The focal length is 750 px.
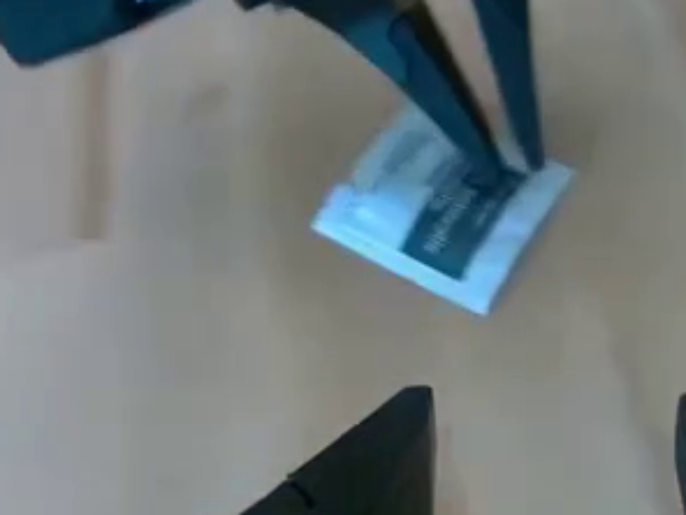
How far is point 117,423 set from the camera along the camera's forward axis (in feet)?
0.672

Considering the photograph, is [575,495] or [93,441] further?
[93,441]

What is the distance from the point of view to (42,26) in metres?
0.181

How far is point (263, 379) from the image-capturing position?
19.9 centimetres

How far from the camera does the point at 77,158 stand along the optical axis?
0.253m

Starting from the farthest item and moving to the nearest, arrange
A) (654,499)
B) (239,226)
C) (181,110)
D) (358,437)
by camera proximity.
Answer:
1. (181,110)
2. (239,226)
3. (654,499)
4. (358,437)

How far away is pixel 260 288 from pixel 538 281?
2.97 inches

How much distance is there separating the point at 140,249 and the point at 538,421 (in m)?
0.124

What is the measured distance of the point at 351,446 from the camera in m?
0.086

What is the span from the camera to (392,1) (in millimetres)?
176

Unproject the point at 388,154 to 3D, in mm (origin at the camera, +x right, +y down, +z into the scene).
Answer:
(14, -30, 221)

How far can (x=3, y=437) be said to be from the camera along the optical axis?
212 mm

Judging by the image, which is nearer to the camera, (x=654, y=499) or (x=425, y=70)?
(x=654, y=499)

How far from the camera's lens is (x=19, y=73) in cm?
28.0

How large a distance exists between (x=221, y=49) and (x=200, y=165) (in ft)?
0.150

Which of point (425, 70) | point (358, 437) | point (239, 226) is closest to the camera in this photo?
point (358, 437)

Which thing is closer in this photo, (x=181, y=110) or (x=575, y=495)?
(x=575, y=495)

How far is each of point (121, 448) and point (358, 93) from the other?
0.120 metres

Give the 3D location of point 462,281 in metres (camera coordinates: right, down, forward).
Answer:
(0.032, 0.006, 0.195)

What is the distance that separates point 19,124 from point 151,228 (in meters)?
0.068

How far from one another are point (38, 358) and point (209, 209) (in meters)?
0.060

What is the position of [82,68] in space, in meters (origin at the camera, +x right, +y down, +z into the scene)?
(-0.084, -0.062, 0.273)

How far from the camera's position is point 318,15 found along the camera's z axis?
17.7cm
